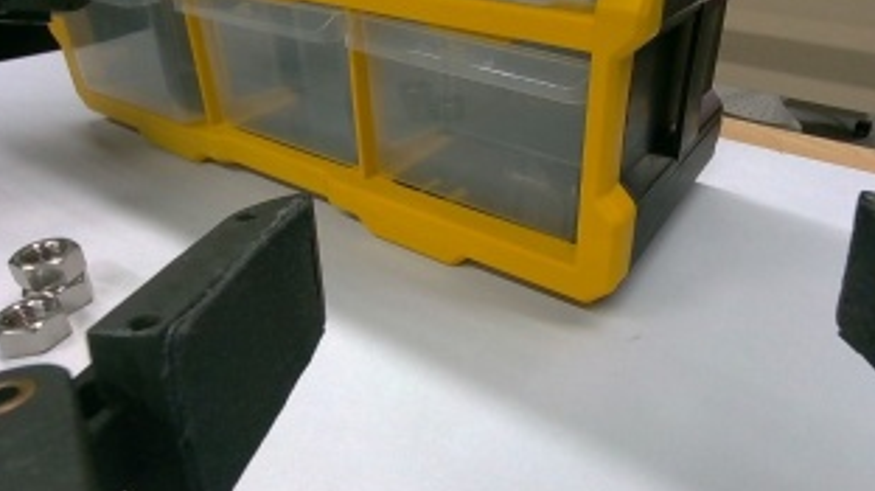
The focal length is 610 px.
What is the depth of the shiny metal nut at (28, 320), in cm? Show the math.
True size ≈ 2.1 cm
Edge pixels: (20, 301), (41, 353)
Size in pixels = sqrt((41 - 20)^2 + (353 - 301)^2) = 56 px
Depth = focal length * true size / size in pixels = 610 * 2.1 / 56 = 22.9 cm
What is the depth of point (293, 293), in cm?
8.8
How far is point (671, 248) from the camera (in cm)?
29.5
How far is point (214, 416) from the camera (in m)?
0.07
